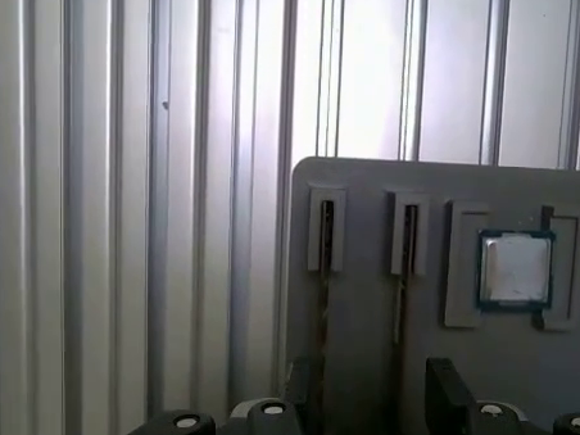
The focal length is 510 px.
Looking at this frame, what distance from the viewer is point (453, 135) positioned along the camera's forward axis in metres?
0.238

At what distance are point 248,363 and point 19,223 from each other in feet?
0.419

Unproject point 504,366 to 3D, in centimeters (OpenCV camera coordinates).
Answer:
(10.5, 7.3, 23.6)

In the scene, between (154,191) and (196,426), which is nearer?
(196,426)

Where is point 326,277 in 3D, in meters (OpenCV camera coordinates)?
(0.017, 0.028, 0.234)

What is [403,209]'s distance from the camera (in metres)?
0.215

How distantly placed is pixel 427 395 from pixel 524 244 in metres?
0.110

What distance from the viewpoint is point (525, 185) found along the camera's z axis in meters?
0.230

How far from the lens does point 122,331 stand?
0.252 metres

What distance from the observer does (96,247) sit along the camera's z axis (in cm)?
25.0

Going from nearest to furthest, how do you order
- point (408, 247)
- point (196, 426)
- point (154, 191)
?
point (196, 426), point (408, 247), point (154, 191)

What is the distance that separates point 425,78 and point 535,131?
59mm

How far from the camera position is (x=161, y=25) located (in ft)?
0.797

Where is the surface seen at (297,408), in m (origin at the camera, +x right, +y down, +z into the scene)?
(0.002, 0.044, 0.115)

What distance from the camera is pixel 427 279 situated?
0.232 m

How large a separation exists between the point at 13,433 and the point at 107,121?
161 millimetres

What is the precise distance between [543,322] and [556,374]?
3.2cm

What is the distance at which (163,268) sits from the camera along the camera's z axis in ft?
0.820

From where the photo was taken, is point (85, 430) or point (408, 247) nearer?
point (408, 247)

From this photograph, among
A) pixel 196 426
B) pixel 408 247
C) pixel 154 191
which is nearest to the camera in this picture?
pixel 196 426

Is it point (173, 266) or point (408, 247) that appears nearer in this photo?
point (408, 247)

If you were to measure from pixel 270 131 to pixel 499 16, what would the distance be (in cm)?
12.2

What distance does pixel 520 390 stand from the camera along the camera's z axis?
0.775ft
